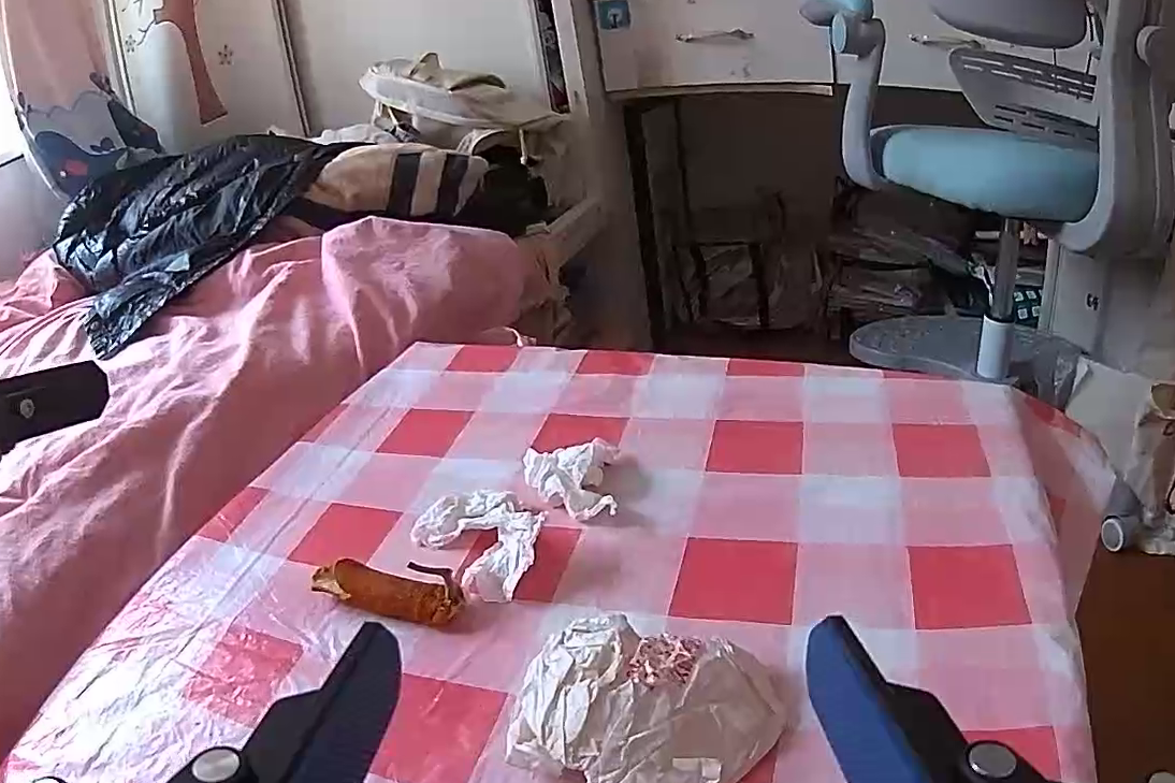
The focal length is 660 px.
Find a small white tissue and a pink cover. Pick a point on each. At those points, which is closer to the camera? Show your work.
Small white tissue: pixel (563, 476), depth ~ 36.9 cm
Pink cover: pixel (170, 428), depth ~ 43.1 cm
Comparison: 36.9 < 43.1
Closer: small white tissue
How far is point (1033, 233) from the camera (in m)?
1.20
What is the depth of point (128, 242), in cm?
83.8
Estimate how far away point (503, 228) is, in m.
0.88
